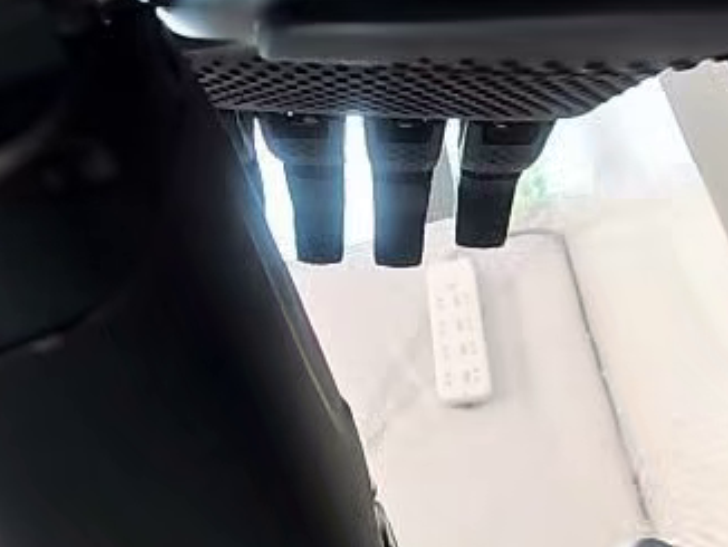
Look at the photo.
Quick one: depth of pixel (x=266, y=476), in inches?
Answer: 2.4in.
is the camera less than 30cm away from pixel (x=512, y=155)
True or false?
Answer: true
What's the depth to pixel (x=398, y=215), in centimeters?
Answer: It's about 17.0cm away.
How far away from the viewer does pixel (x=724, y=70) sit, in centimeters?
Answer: Pixel (x=724, y=70) sits about 35.1cm away.
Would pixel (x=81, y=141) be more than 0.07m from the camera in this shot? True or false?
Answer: false
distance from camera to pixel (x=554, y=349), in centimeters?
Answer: It's 85.4cm away.
